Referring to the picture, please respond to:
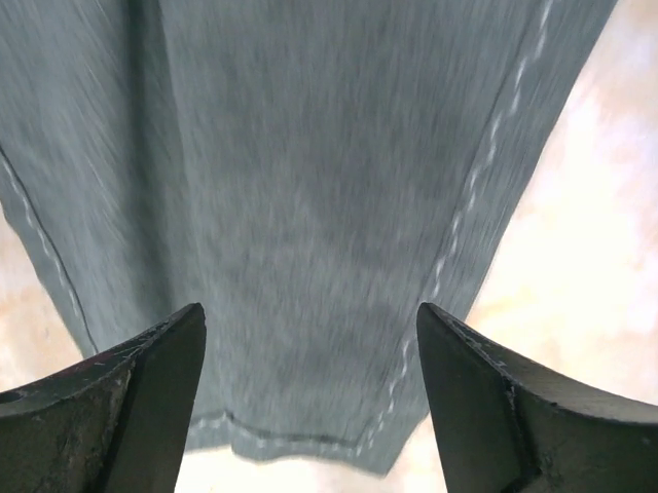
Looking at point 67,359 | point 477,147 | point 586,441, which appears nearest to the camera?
point 586,441

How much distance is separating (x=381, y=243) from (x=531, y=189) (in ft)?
0.243

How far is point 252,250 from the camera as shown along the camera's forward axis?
252mm

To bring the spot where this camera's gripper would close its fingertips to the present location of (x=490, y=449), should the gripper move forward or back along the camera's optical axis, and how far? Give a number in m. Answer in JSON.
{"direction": "back", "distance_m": 0.063}

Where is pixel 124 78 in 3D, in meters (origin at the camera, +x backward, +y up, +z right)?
(-0.237, 0.091, -0.110)

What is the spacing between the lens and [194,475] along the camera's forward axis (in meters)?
0.338

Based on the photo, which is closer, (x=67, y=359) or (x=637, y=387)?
(x=637, y=387)

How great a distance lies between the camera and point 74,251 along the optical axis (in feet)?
0.956

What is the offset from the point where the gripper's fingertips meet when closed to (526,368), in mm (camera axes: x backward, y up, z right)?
(57, -4, 47)

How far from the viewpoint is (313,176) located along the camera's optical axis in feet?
0.744

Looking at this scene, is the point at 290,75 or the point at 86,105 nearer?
the point at 290,75

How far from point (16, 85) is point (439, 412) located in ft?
0.955

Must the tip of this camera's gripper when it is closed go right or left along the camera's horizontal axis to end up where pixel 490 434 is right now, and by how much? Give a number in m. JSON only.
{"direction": "right", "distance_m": 0.037}

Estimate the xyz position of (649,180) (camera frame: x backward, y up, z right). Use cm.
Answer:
(-18.6, 2.8, 13.4)

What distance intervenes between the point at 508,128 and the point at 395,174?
53 mm

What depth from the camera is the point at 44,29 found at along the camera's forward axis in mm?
241

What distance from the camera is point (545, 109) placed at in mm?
188

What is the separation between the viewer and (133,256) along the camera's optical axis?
0.915 feet

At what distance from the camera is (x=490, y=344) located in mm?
104

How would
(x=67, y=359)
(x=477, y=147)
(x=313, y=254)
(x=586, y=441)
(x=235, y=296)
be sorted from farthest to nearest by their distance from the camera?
1. (x=67, y=359)
2. (x=235, y=296)
3. (x=313, y=254)
4. (x=477, y=147)
5. (x=586, y=441)

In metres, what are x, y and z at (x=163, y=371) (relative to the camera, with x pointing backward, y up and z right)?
(-0.106, -0.030, -0.040)

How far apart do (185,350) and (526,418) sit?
8.9cm

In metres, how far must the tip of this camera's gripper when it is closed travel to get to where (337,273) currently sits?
0.094

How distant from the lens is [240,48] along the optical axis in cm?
21.4

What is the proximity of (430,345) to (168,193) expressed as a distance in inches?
7.23

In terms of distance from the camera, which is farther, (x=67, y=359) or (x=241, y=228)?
(x=67, y=359)

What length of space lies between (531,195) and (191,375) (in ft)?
0.530
